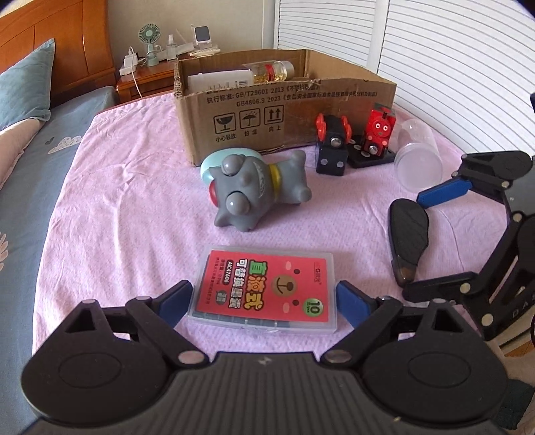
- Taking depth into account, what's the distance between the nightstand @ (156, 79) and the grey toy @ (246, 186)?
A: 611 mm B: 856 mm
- B: 856 mm
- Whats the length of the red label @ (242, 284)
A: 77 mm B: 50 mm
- A: 77 mm
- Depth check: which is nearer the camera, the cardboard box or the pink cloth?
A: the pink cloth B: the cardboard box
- A: the pink cloth
